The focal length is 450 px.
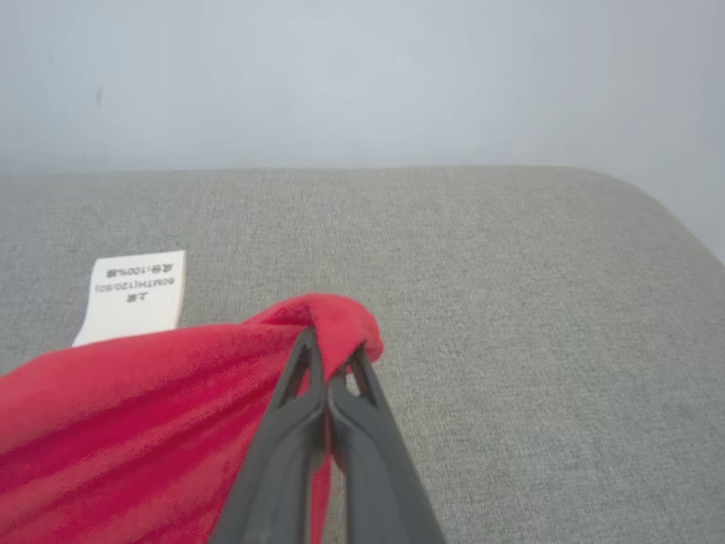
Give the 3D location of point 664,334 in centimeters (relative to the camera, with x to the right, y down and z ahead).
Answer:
(17.0, 3.5, 25.2)

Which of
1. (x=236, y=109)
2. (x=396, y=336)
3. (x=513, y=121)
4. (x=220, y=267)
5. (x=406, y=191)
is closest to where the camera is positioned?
(x=396, y=336)

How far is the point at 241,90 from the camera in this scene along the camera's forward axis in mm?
466

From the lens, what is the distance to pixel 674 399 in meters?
0.22

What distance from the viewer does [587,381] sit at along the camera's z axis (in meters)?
0.22

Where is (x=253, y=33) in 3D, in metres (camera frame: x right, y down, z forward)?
(-0.101, -0.220, 0.436)

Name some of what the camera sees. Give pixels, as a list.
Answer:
- label (132, 298)

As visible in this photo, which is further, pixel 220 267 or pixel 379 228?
pixel 379 228

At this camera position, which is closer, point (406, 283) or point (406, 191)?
point (406, 283)

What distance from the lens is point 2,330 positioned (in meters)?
0.20

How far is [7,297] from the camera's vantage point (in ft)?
0.72

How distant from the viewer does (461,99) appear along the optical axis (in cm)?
50.5

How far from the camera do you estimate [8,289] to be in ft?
0.74

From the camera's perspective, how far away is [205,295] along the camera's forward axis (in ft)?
0.77

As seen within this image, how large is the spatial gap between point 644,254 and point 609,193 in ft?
0.28

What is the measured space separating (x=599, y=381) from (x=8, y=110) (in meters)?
0.56

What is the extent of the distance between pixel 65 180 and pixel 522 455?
336 millimetres

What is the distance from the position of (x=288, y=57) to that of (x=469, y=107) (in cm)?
19.8
